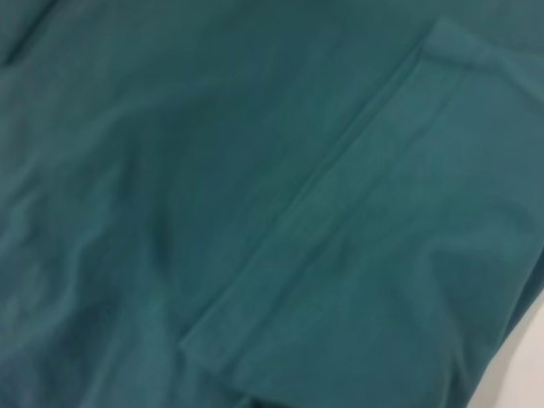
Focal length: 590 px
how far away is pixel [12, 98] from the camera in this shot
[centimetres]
28.3 centimetres.
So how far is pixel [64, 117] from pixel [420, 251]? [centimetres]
17.2 centimetres.
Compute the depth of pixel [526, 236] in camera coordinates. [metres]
0.237 metres.
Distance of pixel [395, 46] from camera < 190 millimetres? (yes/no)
No.
